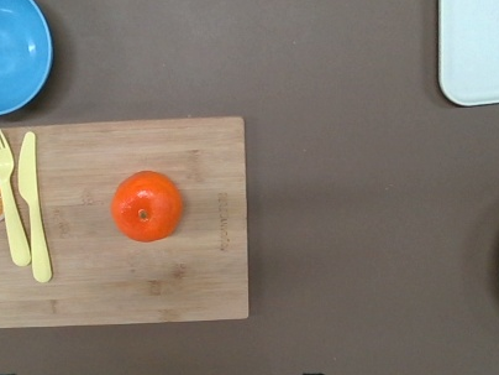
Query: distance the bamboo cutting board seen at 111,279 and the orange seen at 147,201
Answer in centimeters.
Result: ~12.9 cm
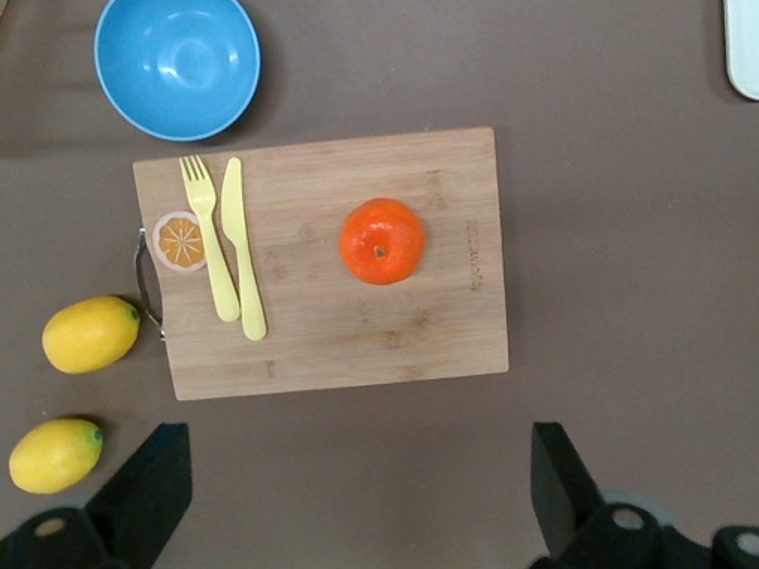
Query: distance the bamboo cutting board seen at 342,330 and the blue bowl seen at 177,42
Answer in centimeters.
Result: ~30.2 cm
